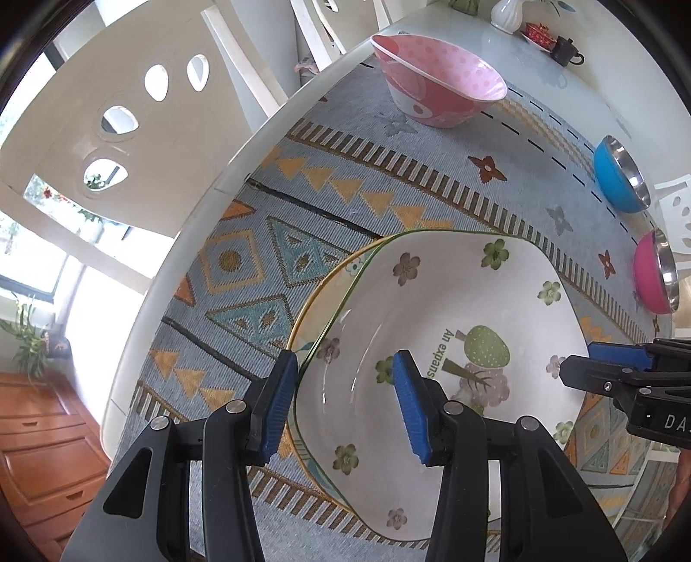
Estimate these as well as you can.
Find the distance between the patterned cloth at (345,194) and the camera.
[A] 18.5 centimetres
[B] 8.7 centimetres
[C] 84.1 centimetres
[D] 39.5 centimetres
A
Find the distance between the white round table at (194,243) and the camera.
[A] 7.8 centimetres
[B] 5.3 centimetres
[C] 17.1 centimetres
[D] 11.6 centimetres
C
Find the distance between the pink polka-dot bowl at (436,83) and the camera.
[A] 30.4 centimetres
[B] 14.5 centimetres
B
